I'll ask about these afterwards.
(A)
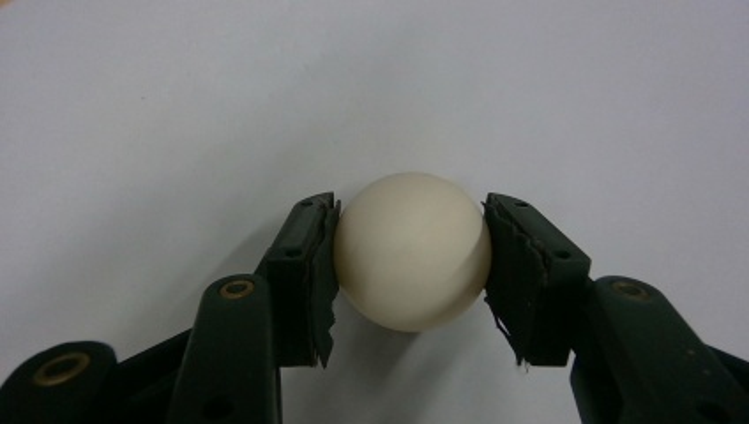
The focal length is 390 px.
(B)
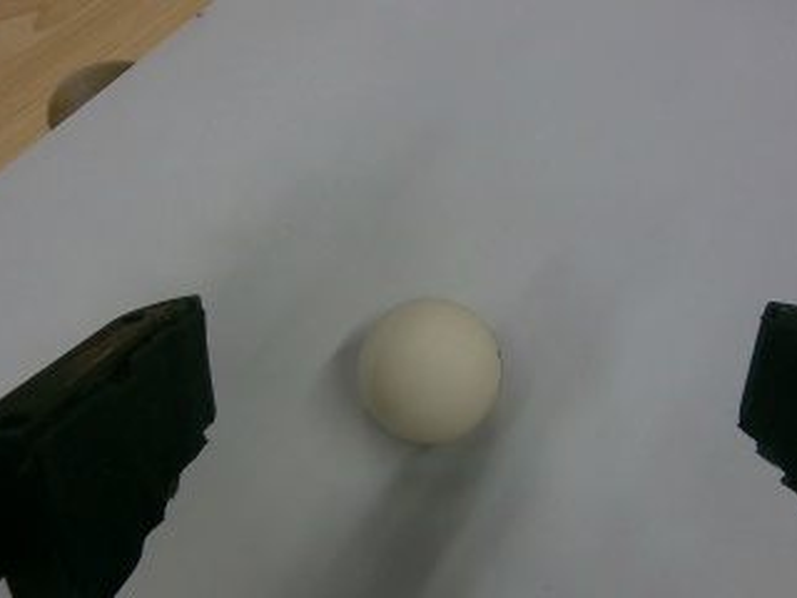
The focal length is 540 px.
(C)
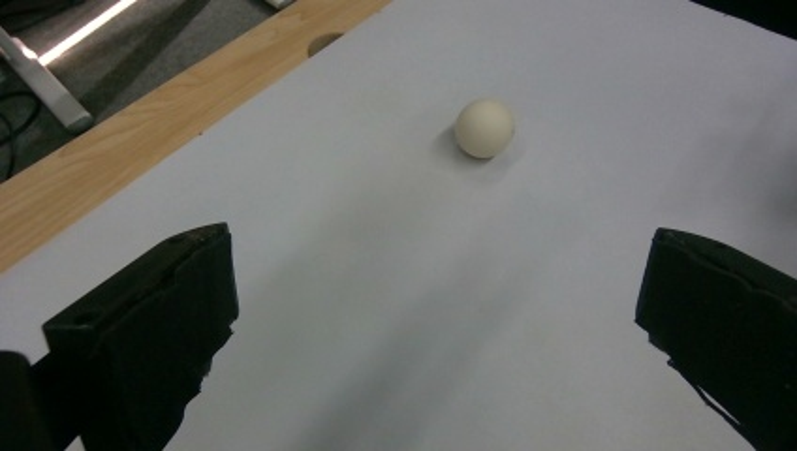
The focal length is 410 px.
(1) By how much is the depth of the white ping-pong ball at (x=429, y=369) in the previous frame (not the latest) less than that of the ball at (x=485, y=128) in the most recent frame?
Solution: 13.2 centimeters
